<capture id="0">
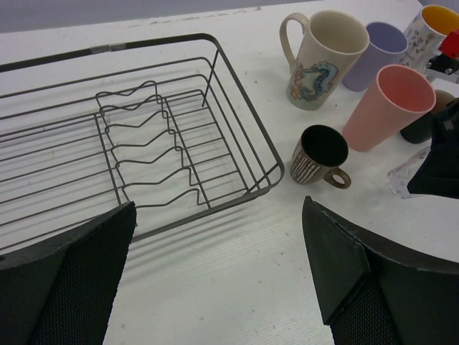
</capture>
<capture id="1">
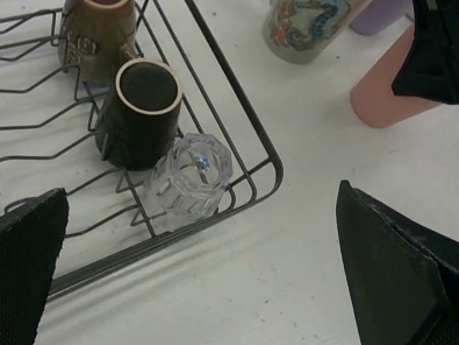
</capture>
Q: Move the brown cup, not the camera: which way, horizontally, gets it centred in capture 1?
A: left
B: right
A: B
